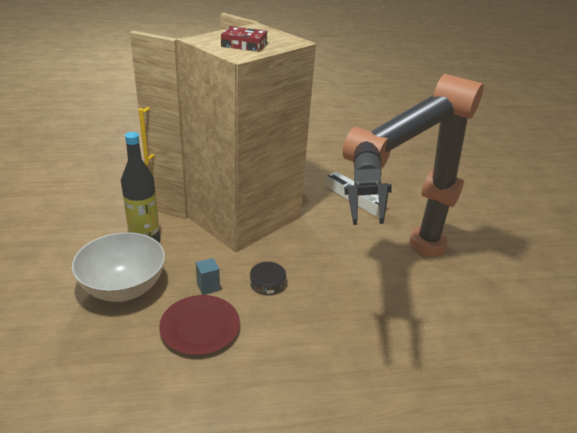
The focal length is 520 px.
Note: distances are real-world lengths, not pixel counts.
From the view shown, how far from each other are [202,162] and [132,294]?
0.359 meters

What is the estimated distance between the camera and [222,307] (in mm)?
1133

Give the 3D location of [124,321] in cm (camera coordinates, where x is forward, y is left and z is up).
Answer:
(109.9, 34.9, -22.3)

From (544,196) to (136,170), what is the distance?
48.53 inches

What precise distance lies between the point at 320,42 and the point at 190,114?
5.808 ft

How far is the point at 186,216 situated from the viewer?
1.406 meters

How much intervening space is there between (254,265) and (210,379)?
0.314 metres

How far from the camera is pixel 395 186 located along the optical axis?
161.7 cm

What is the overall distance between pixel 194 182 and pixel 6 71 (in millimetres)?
1397

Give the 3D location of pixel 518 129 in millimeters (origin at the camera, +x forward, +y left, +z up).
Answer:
(2024, -904, 341)

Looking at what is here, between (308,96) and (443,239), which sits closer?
(308,96)

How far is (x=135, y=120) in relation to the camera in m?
1.889

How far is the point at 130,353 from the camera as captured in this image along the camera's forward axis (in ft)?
3.382

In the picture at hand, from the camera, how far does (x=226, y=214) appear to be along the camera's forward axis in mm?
1267

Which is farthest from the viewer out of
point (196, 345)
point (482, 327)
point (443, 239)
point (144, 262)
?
point (443, 239)

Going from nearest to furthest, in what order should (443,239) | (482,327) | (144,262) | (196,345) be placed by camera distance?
1. (196,345)
2. (482,327)
3. (144,262)
4. (443,239)

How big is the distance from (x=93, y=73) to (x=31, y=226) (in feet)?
3.641

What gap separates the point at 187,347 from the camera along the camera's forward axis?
1.038 m

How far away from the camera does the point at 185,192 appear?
1362 mm

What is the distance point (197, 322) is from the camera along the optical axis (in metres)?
1.103

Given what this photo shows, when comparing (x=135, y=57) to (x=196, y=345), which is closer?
(x=196, y=345)

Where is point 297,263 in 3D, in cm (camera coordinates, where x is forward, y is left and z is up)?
(128.6, -2.2, -11.8)
